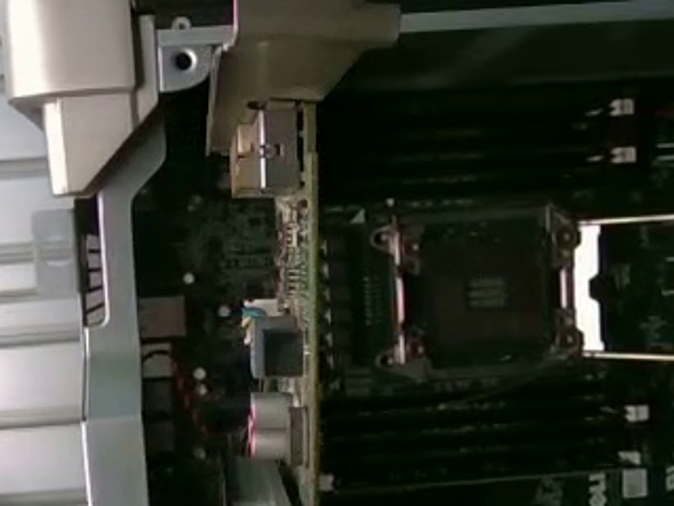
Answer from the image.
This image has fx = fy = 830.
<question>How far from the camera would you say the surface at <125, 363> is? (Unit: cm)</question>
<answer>23.2</answer>
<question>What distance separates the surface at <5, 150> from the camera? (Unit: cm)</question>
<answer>37.4</answer>
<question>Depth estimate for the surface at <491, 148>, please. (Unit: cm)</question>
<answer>39.0</answer>
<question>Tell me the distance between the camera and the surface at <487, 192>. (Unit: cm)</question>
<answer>39.1</answer>
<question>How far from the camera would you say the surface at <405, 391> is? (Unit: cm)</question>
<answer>38.5</answer>
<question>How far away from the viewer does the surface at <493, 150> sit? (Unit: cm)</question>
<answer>39.1</answer>
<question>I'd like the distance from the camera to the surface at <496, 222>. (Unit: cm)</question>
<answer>39.2</answer>
